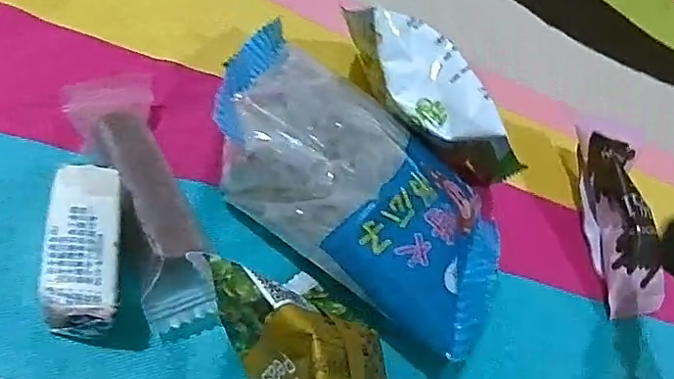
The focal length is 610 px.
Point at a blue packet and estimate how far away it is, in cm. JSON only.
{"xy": [379, 224], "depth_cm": 13.8}
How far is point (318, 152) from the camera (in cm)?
14.2
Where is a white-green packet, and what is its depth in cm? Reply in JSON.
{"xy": [426, 86], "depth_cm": 17.0}
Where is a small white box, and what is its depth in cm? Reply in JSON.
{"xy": [79, 248], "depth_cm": 11.3}
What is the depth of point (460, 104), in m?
0.166
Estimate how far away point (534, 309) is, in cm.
18.9
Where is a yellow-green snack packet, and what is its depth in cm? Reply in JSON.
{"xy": [315, 352], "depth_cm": 11.0}
